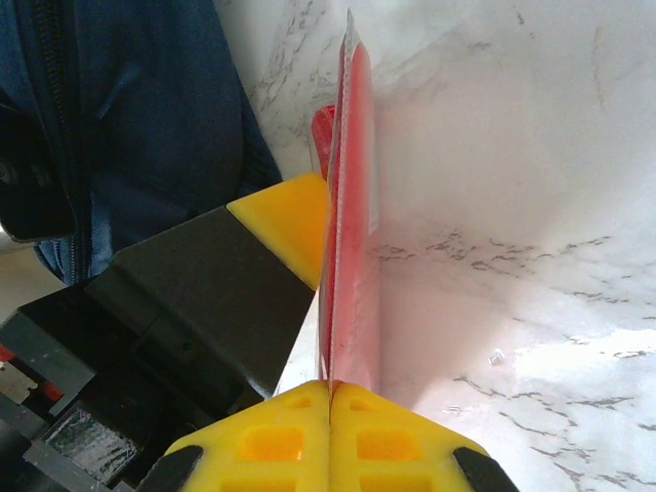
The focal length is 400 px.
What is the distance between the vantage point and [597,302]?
10.3 cm

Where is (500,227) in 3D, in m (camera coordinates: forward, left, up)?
(0.114, -0.049, 0.006)

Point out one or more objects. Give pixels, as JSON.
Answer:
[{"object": "pack", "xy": [354, 205]}]

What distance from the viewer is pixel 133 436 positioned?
95 mm

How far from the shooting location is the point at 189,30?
144mm

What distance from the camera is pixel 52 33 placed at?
0.395 ft

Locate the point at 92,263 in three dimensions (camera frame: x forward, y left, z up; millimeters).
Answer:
(165, 97, -6)

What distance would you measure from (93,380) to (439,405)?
11.2cm

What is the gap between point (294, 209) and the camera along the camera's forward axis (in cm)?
12.0

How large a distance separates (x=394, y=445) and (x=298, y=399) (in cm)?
2.1

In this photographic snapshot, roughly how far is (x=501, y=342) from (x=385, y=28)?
0.334 ft

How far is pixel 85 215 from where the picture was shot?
0.154 meters

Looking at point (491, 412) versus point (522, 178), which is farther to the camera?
point (491, 412)

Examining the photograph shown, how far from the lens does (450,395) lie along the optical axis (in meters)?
0.142

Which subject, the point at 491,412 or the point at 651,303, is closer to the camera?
the point at 651,303

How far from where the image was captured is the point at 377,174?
0.448ft

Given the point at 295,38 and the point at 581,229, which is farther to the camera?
the point at 295,38
